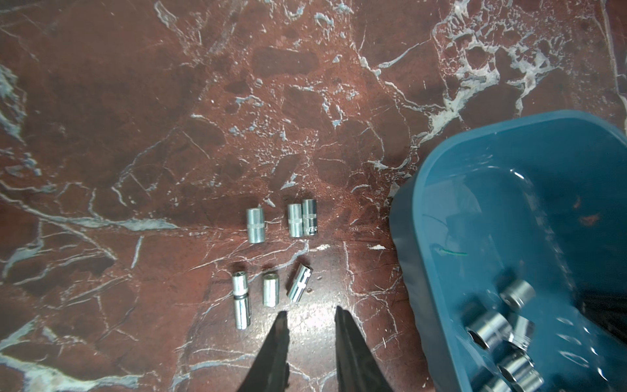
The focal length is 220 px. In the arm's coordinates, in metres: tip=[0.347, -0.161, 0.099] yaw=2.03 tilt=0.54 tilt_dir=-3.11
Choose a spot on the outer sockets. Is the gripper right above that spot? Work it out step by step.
Outer sockets: pixel (270, 290)
Going straight down, the gripper lands at: (288, 264)
Offset right in the picture ≈ -0.015 m
Offset up in the picture ≈ -0.014 m
Picture right, in the arm's axes = (cos(yaw), sin(yaw)) = (cos(2.03), sin(2.03)) = (-0.443, 0.896)
Picture up, in the arm's axes = (-sin(yaw), cos(yaw)) = (-0.896, -0.443)
Move = offset right · picture right + offset up · picture up = -0.015 · (-0.443, 0.896) + (-0.014) · (-0.896, -0.443) = (0.019, -0.007) m
New position = tip + move = (0.347, -0.161) + (0.019, -0.007) = (0.366, -0.168) m
Length of the move = √(0.019² + (-0.007)²) = 0.02025 m
Lined up (within 0.02 m)? 0.02025 ≥ 0.02, so no
